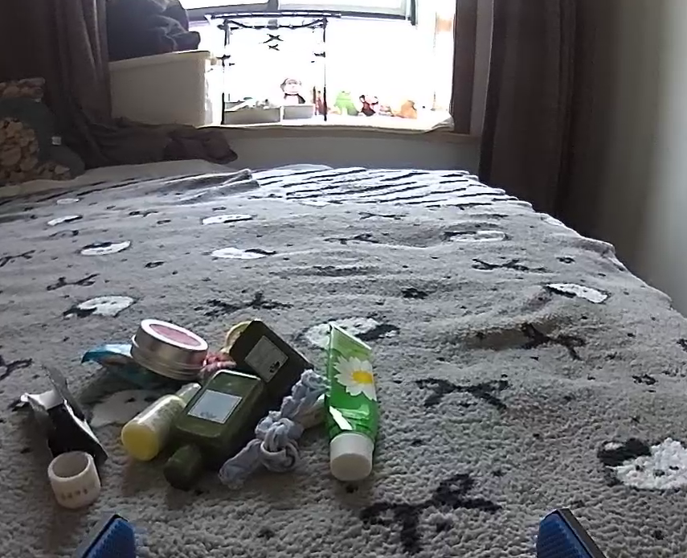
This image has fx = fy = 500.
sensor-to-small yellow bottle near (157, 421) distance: 0.322m.
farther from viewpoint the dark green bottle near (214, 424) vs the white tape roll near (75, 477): The dark green bottle.
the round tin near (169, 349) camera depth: 0.386m.
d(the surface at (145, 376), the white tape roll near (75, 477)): 0.137m.
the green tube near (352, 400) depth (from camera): 0.365m.
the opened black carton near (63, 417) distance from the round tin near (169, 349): 0.108m.
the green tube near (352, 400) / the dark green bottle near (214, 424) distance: 0.106m.
